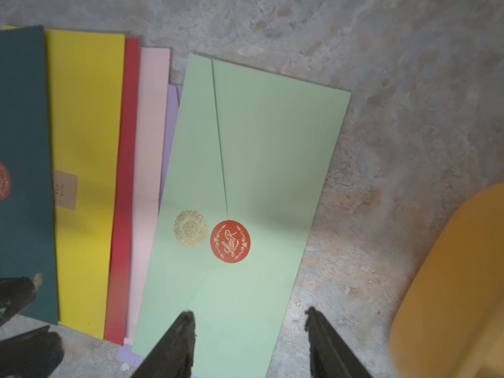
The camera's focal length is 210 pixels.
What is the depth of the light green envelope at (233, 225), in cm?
16.2
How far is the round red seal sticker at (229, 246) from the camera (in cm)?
15.1
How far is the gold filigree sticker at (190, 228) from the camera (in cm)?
16.7
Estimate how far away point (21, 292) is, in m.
0.13
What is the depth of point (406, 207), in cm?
14.4
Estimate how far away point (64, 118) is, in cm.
17.4
